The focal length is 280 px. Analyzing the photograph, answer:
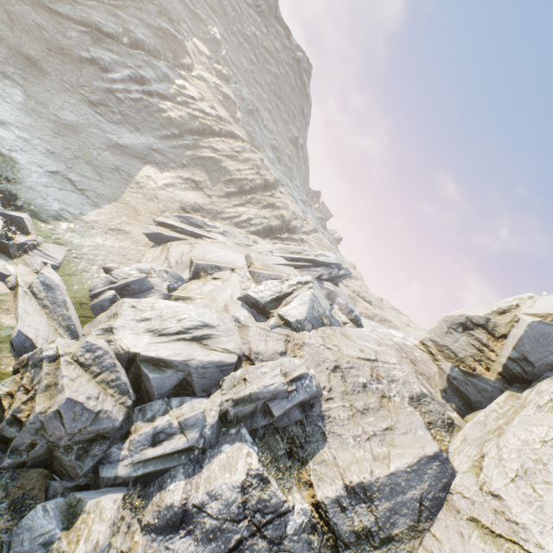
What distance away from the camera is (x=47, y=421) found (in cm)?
735

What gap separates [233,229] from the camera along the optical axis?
30453mm

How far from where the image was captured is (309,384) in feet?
37.4

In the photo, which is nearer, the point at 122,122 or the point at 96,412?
the point at 96,412

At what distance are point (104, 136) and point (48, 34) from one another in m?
9.27

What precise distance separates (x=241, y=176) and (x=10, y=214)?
27.8 meters

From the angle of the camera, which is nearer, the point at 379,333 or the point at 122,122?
the point at 379,333

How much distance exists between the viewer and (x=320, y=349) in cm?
1452

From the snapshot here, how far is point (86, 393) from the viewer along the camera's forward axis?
8.10 m

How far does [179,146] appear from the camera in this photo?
102 ft

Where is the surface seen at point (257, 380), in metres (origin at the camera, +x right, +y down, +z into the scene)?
(-0.75, 4.21, 11.19)

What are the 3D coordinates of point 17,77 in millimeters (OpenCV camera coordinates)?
(-18397, -14159, 19656)

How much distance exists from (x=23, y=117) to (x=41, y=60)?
7582 mm

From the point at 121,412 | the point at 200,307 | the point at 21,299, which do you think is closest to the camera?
the point at 121,412

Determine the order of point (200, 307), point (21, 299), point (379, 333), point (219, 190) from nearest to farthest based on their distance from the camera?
point (21, 299) → point (200, 307) → point (379, 333) → point (219, 190)

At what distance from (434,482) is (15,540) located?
12.2m

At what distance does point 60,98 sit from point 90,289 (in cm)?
1827

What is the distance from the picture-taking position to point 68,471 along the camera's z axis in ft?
26.8

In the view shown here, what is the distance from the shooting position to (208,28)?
2141 inches

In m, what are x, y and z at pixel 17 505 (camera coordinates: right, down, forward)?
(-6.71, 5.95, 7.17)

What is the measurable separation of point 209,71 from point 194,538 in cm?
5958

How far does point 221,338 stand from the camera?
1366 cm

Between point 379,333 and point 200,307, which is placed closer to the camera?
point 200,307
